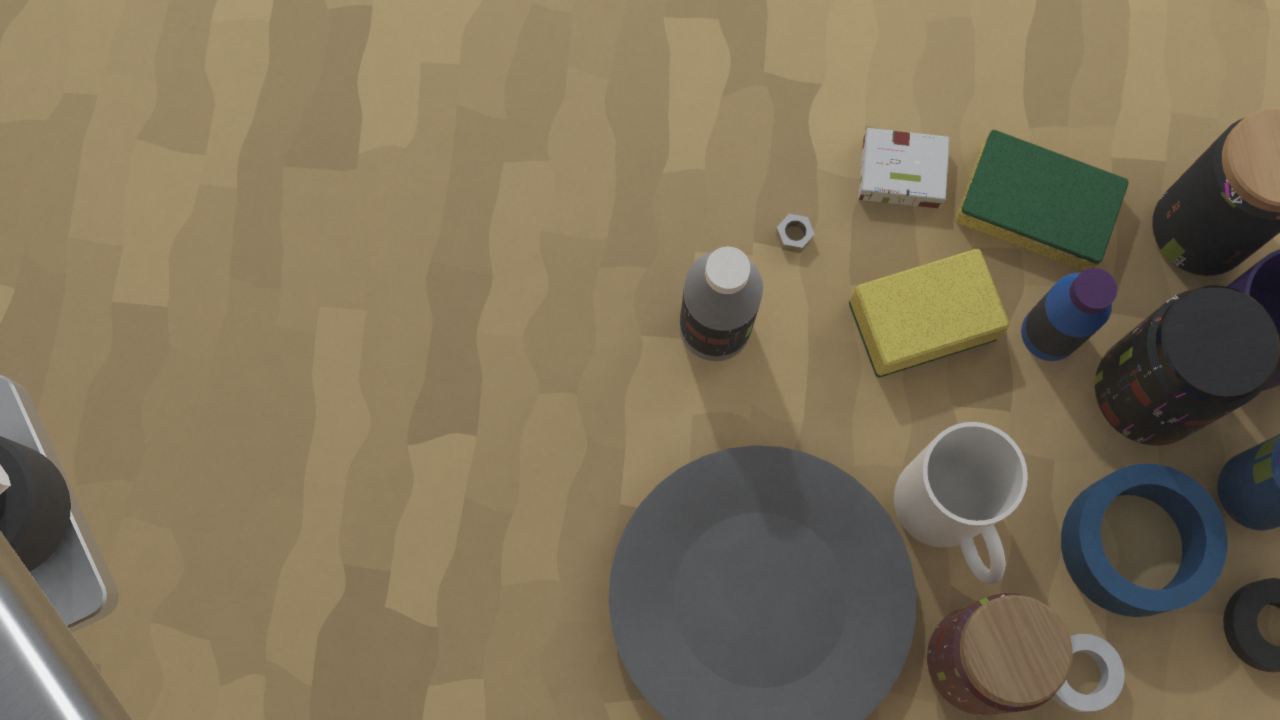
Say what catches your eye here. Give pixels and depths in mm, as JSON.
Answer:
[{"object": "plate", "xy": [762, 591], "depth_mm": 1112}, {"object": "jar", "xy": [1000, 655], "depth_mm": 993}]

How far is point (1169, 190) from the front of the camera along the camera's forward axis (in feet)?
3.820

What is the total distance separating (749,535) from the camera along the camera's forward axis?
3.684 ft

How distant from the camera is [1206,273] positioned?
1171mm

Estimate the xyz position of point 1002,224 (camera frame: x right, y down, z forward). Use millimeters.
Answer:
(279, -104, 1162)

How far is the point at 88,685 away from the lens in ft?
1.778

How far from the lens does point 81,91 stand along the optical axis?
1.211 metres

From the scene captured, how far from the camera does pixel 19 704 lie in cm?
53.2

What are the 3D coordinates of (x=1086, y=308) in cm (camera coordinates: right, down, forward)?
(31.3, -3.6, 105.8)

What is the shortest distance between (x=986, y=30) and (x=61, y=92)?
749 millimetres

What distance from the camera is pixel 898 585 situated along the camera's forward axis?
1.101 m

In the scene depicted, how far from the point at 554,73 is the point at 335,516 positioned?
0.394m

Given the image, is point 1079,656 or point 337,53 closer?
point 1079,656

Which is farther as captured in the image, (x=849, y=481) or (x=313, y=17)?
(x=313, y=17)

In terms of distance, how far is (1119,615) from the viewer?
1115 millimetres

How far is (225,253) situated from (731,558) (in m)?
0.458

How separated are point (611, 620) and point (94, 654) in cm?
37.8
